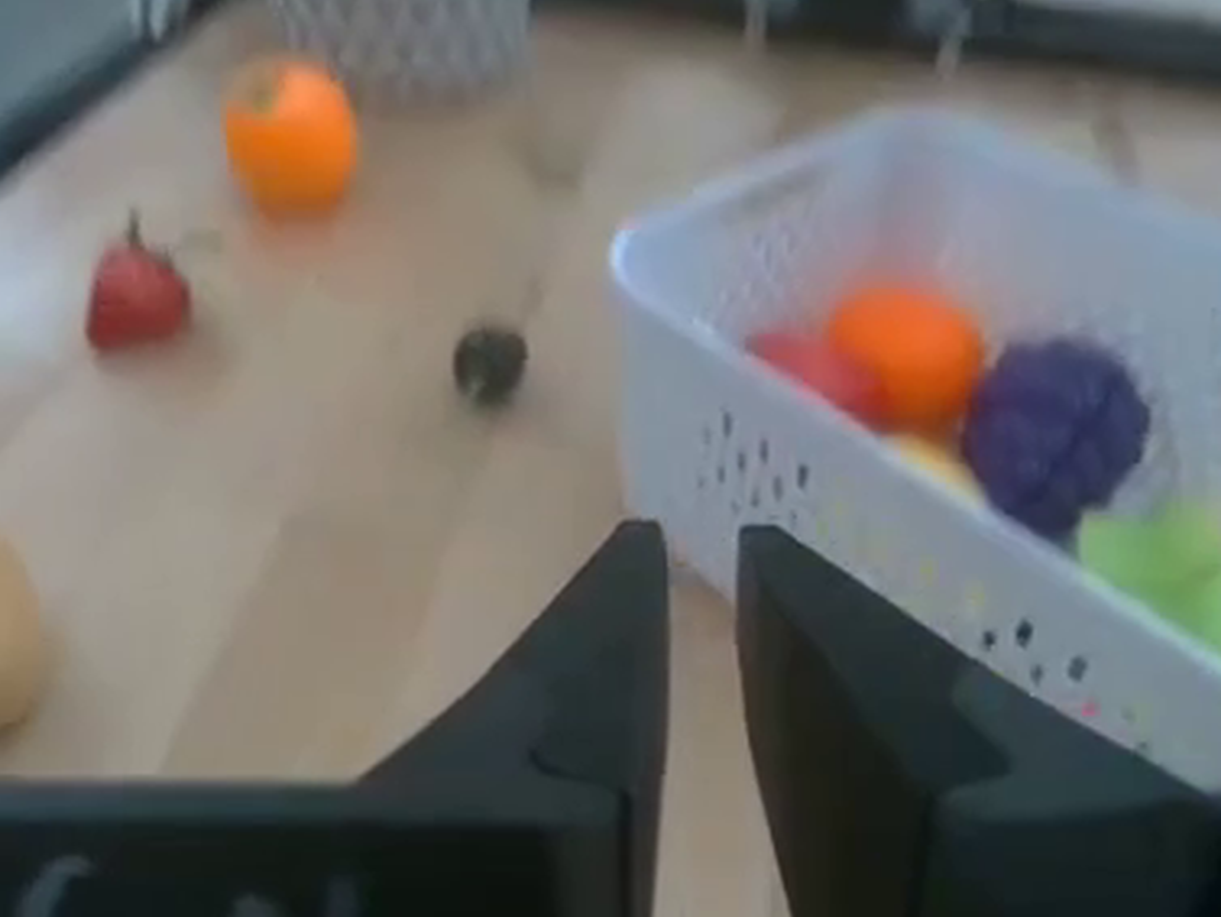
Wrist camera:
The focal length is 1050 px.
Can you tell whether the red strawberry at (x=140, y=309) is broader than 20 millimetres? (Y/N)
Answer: Y
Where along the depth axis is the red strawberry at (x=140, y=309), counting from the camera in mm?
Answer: 344 millimetres
